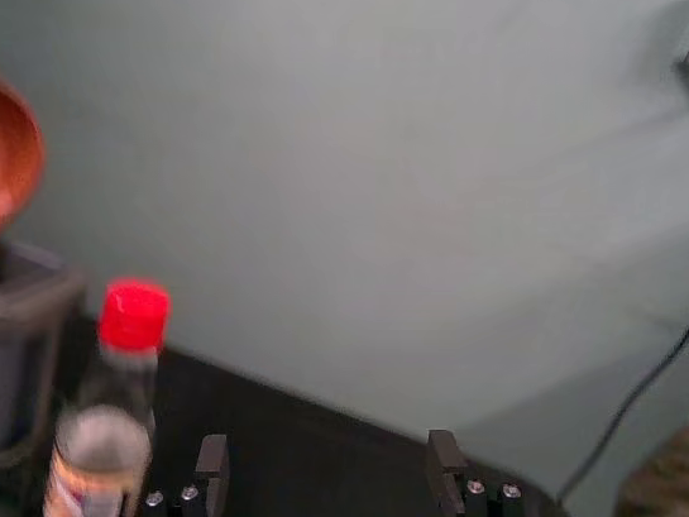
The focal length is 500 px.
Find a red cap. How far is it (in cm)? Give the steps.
Position in the image: (135, 305)
Edge pixels: (104, 308), (164, 322)
Apparent size = sqrt((164 - 104)^2 + (322 - 308)^2) = 62 px
Physical size: about 2.7 cm
Distance from the camera = focal length * physical size / apparent size = 500 * 2.7 / 62 = 21.8 cm
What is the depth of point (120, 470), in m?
0.234
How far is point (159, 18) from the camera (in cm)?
69.8
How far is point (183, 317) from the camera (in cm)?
83.7
